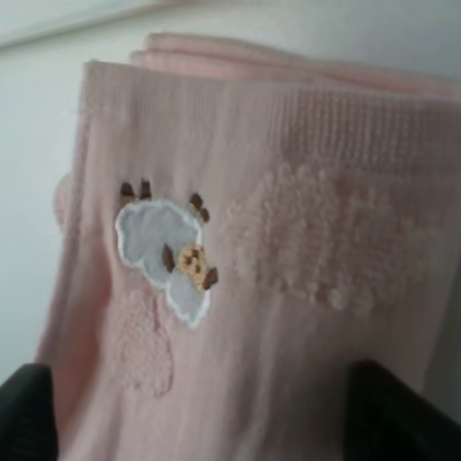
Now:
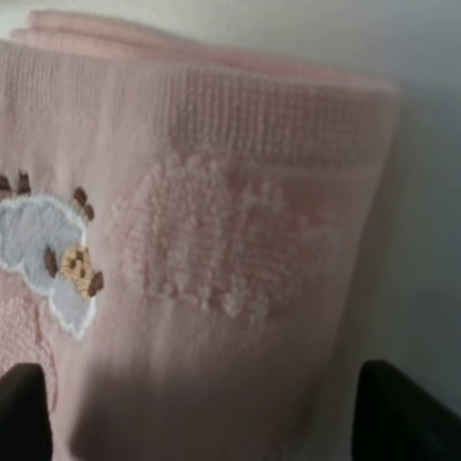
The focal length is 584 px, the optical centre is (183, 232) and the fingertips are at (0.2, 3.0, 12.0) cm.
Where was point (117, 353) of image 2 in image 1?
[229, 341]
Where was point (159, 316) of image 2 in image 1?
[269, 308]
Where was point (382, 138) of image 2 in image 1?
out of view
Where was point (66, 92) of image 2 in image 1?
[185, 110]
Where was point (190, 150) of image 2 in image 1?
[300, 160]
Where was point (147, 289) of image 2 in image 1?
[259, 284]
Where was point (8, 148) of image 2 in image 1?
[132, 159]
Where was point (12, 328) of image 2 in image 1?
[133, 317]
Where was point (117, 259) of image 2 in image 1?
[231, 257]
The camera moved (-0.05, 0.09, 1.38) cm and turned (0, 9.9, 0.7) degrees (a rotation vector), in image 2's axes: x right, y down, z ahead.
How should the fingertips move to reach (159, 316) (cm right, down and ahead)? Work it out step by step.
In image 1: (269, 308)
Lens distortion: small
With the camera's turn undone = (269, 308) rotated by (0, -9.9, -0.7) degrees = (168, 307)
Disparity in x = 168 - 159 = 9 px, too small to triangulate
Estimated depth ≈ 11.1 cm
Right of the camera = (x - centre x) * depth / focal length = (159 - 183) * 11.1 / 584 = -0.5 cm
Down from the camera = (y - centre y) * depth / focal length = (316 - 232) * 11.1 / 584 = 1.6 cm
From the fingertips = (right, down, depth) - fingertips = (-0.5, 1.6, 11.1) - (0.2, 3.0, 12.0) = (-0.7, -1.4, -0.9) cm
Between the fingers? maybe
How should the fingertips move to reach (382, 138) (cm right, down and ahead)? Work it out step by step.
In image 1: out of view, so can't triangulate
Estimated depth ≈ 10.9 cm
Right of the camera = (x - centre x) * depth / focal length = (382 - 183) * 10.9 / 584 = 3.7 cm
Down from the camera = (y - centre y) * depth / focal length = (138 - 232) * 10.9 / 584 = -1.8 cm
From the fingertips = (right, down, depth) - fingertips = (3.7, -1.8, 10.9) - (0.2, 3.0, 12.0) = (3.5, -4.8, -1.1) cm
Between the fingers? no
